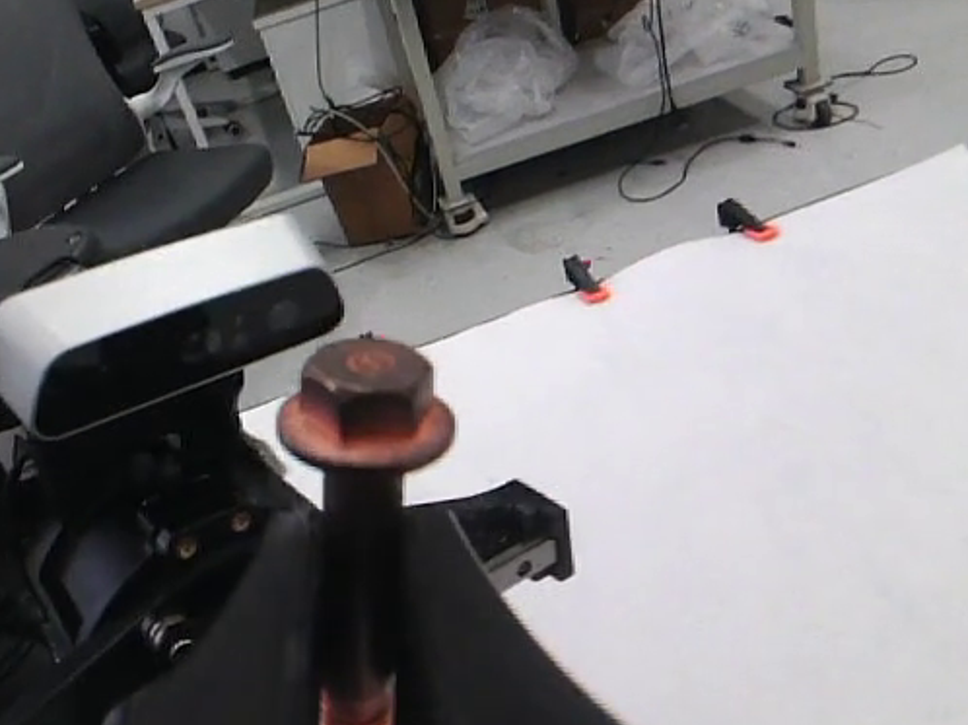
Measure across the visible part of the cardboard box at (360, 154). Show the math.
Real size ≈ 33.4 cm
Opposite edges: (360, 107), (360, 243)
Size in the image = 243 - 107 = 136 px
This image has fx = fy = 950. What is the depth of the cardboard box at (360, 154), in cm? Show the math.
Distance from the camera = focal length * real size / size in the image = 950 * 33.4 / 136 = 233.3 cm
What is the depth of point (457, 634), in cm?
8.6
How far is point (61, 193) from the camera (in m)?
2.123
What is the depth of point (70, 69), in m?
2.215
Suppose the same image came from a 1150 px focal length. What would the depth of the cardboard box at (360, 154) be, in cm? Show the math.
Distance from the camera = focal length * real size / size in the image = 1150 * 33.4 / 136 = 282.4 cm
